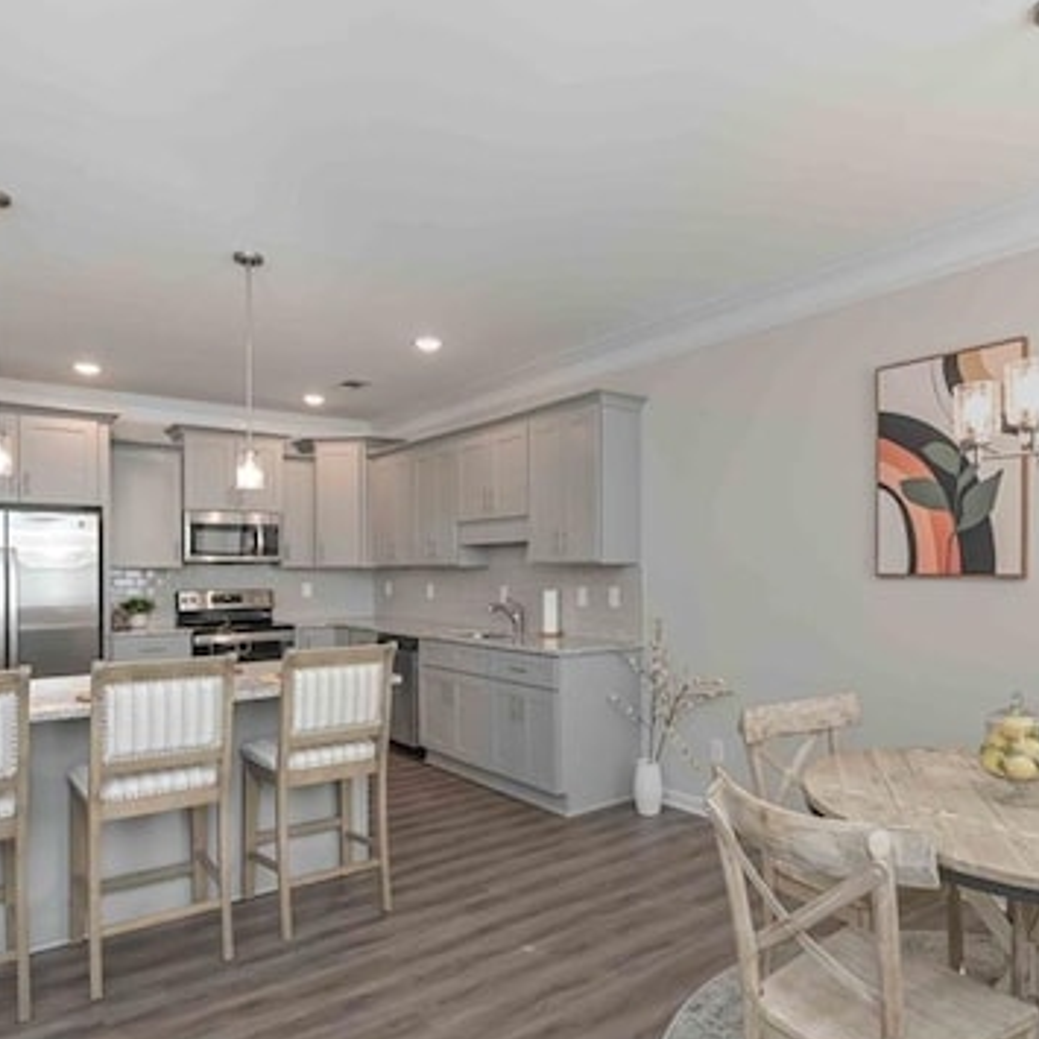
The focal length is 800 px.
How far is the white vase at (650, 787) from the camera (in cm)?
465.2
